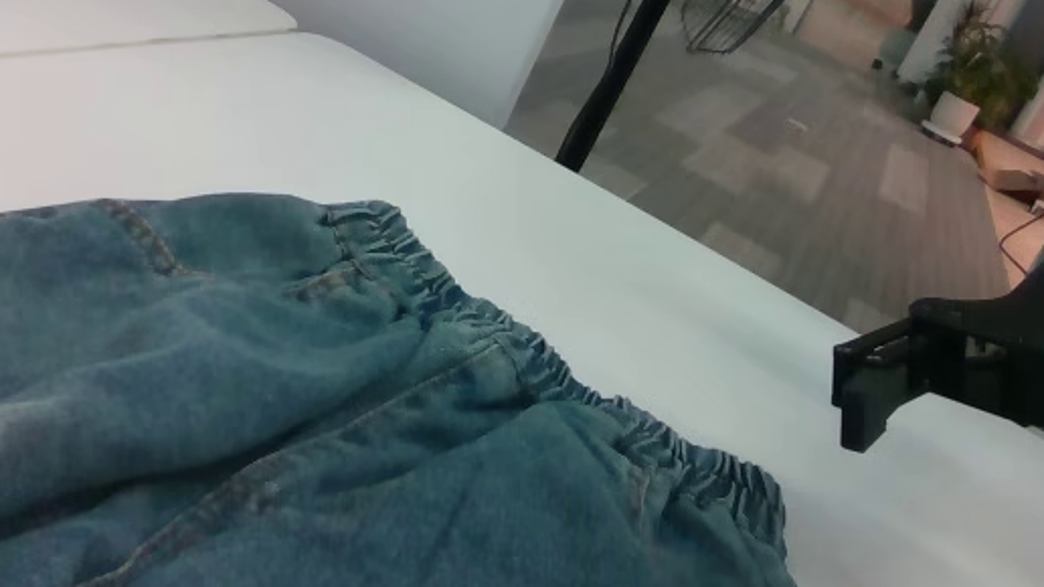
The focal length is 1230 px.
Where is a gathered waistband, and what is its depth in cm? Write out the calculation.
Position in the image: (373, 231)
Edges: (328, 206), (781, 529)
Size in the image = √((781 - 328)² + (529 - 206)²) = 556 px
Physical size ≈ 22.2 cm
Depth = focal length × physical size / size in the image = 1230 × 22.2 / 556 = 49.1 cm
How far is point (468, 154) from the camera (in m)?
0.749
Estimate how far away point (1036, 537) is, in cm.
60.7
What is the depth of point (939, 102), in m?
5.183
